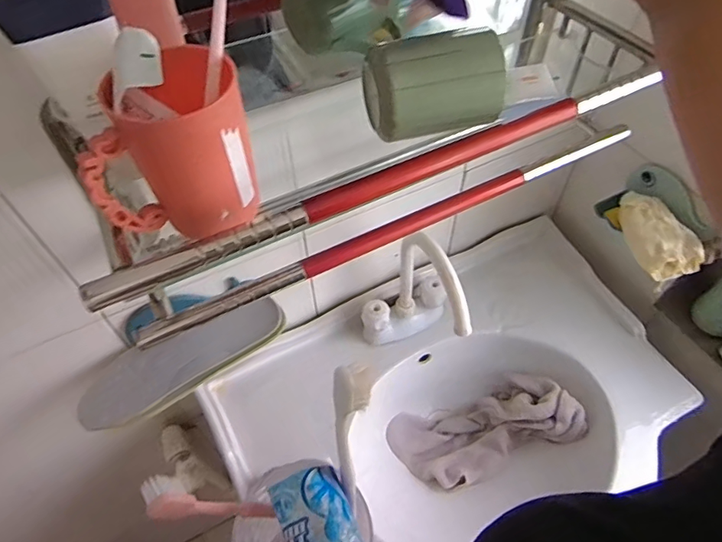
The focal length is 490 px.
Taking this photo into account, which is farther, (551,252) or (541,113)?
(551,252)

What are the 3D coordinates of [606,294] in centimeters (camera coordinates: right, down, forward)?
(41.7, 4.0, 82.5)

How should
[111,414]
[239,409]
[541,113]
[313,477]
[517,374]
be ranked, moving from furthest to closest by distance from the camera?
[517,374] → [239,409] → [111,414] → [541,113] → [313,477]

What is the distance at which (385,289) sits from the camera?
77.4 cm

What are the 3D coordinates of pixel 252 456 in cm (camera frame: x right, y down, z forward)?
(-15.8, 27.1, 71.0)

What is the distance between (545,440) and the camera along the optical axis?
2.489 ft

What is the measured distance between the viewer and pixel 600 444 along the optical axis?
72.3 cm

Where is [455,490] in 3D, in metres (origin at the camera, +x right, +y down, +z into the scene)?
(0.146, 0.340, 0.752)

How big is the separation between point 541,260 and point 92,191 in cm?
74.6

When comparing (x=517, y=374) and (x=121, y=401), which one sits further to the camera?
(x=517, y=374)

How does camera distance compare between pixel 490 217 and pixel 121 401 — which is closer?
pixel 121 401

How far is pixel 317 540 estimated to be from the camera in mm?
235

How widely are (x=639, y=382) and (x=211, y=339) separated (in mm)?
651

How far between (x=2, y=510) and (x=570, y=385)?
159.8 cm

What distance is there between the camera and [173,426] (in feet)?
2.580

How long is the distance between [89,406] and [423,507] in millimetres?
489

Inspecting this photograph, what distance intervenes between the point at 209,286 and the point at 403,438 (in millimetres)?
416

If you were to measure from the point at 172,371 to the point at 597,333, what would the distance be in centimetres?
66.0

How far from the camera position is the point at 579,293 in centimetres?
83.7

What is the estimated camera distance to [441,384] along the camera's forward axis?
0.861m

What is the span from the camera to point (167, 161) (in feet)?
1.043

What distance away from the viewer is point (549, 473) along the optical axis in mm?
733

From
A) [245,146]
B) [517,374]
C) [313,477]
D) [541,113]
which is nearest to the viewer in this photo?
[313,477]
